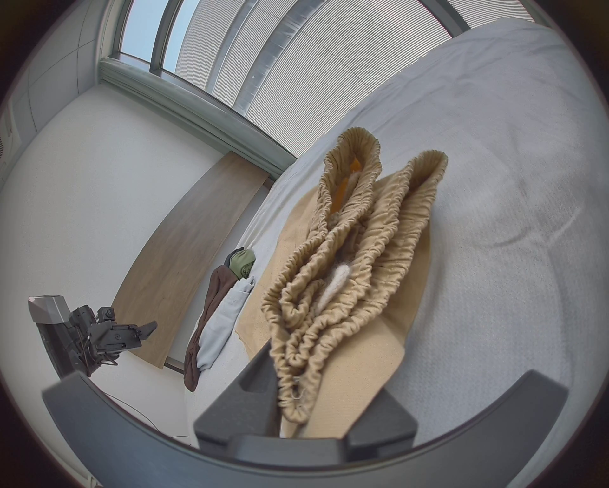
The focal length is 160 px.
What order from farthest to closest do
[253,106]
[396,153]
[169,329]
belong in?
[253,106], [169,329], [396,153]

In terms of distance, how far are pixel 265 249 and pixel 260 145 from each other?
3.230 feet

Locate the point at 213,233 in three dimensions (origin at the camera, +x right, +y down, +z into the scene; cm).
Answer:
(-55.7, -6.8, 94.4)

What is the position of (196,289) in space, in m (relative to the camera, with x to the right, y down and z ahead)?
(-0.593, 0.251, 0.794)

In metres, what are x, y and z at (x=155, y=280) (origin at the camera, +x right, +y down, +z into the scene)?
(-0.794, 0.194, 0.684)

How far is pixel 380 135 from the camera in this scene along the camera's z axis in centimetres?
24.6

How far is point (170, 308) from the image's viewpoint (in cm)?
68.8

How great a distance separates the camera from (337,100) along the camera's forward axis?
0.787m

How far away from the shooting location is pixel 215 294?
484 mm

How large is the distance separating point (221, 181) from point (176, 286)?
0.755 metres

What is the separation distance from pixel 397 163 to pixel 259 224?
0.616 meters

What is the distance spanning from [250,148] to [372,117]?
40.17 inches

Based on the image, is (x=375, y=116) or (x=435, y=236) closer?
(x=435, y=236)

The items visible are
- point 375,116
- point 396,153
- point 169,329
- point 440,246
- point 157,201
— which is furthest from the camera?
point 157,201

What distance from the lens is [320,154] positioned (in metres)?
0.567

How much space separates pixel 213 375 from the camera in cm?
27.5

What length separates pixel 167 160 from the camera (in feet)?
2.965

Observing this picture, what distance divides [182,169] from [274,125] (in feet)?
2.455

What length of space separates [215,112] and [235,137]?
0.810 feet

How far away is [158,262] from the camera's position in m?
0.718

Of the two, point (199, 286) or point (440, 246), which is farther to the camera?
point (199, 286)

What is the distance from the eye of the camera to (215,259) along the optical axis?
0.914 metres

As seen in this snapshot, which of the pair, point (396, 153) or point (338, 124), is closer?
point (396, 153)
